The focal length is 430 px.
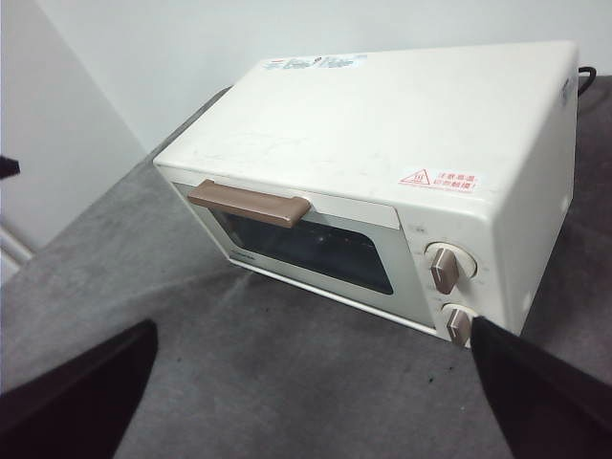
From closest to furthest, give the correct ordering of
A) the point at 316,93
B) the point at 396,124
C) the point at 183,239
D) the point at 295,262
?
the point at 396,124, the point at 316,93, the point at 295,262, the point at 183,239

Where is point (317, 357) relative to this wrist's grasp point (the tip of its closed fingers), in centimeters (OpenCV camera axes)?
(0.4, 10.9, 33.9)

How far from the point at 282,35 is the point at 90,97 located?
907mm

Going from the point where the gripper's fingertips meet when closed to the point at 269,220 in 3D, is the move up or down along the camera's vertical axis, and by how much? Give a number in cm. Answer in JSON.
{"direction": "up", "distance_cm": 3.6}

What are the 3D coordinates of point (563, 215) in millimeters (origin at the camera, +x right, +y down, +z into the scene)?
(248, -12, 431)

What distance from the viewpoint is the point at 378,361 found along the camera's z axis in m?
0.43

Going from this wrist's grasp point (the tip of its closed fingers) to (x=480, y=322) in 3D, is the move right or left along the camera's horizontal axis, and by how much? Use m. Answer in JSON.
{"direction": "right", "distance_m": 0.044}

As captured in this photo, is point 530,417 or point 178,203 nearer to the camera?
point 530,417

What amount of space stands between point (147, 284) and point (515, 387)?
625mm

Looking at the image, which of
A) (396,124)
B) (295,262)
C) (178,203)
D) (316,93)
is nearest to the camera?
(396,124)

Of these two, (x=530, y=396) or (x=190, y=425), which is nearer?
(x=530, y=396)

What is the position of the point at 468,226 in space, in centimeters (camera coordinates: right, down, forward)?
(9.5, -0.1, 26.6)

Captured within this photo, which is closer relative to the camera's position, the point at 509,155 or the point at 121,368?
the point at 121,368

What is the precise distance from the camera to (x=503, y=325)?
332 mm

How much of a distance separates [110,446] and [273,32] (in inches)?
35.30

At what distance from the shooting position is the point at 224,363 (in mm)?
499

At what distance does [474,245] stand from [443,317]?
111mm

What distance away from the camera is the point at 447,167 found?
0.29m

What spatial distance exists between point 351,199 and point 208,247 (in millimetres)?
395

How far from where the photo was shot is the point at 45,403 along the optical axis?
7.9cm

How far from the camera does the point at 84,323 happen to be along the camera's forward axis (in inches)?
24.96

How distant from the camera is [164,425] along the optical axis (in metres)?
0.47

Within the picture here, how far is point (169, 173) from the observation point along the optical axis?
46.6 centimetres

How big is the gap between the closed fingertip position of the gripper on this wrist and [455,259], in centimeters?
19.5

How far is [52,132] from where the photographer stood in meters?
1.41

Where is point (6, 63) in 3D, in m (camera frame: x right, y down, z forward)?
(-0.904, -0.484, 1.263)

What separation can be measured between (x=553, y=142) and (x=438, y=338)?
209mm
